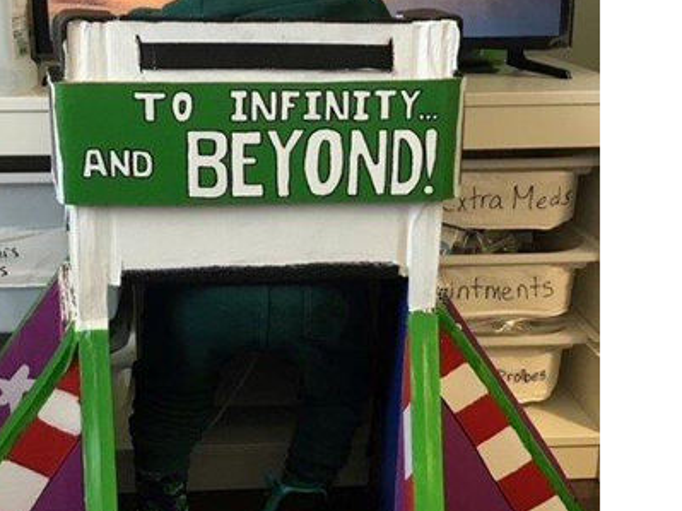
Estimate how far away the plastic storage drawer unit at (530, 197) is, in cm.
136.9
